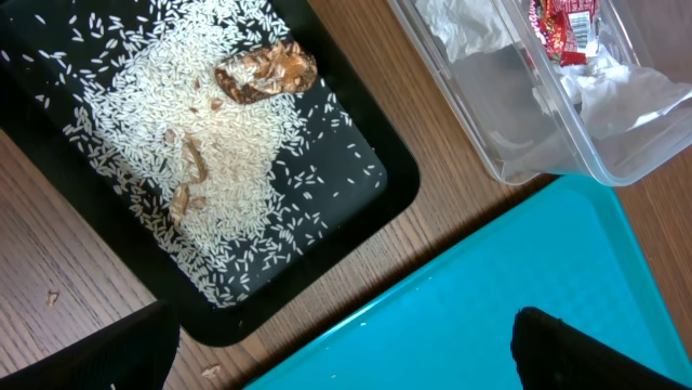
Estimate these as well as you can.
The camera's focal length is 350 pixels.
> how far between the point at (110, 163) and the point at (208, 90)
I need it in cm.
Approximately 8.2 cm.
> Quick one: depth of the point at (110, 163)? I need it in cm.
Close to 23.5 cm.
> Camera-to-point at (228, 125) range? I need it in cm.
The depth is 25.0 cm.
